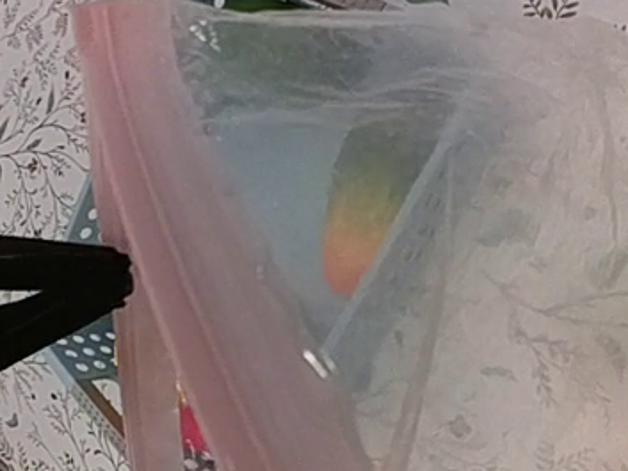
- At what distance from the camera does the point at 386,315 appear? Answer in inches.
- Approximately 12.1 inches
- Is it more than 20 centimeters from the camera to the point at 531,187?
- Yes
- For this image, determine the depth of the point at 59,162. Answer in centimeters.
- Approximately 53.8 centimeters
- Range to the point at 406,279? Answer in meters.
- Approximately 0.305 meters
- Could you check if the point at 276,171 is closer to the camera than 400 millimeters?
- Yes
